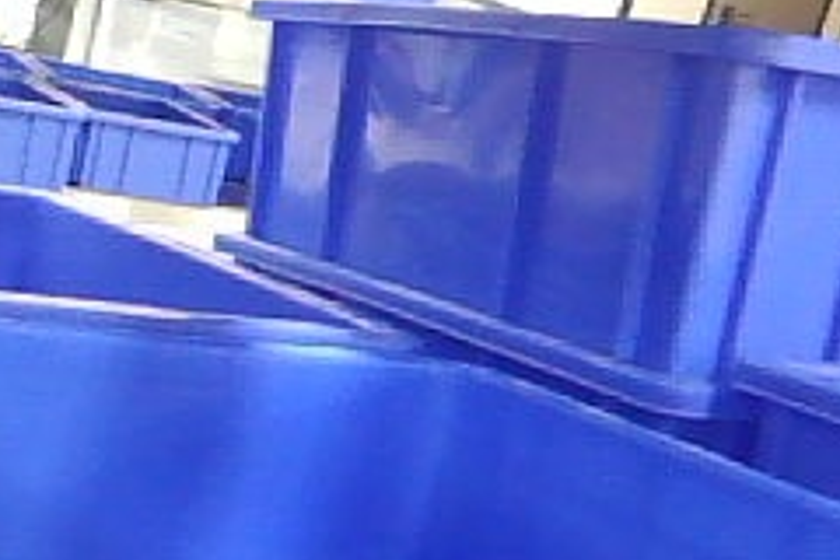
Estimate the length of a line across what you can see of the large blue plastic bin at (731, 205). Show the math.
Actual size ≈ 16.8 cm
Endpoints: (716, 415), (745, 28)
Apparent size = √((745 - 716)² + (415 - 28)²) = 388 px
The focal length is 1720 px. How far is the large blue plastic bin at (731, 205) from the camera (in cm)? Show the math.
Depth = focal length × actual size / apparent size = 1720 × 16.8 / 388 = 74.5 cm
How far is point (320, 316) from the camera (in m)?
0.77
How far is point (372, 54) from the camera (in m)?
0.99
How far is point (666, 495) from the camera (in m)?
0.57
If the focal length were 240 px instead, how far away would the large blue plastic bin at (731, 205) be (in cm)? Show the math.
Depth = focal length × actual size / apparent size = 240 × 16.8 / 388 = 10.4 cm
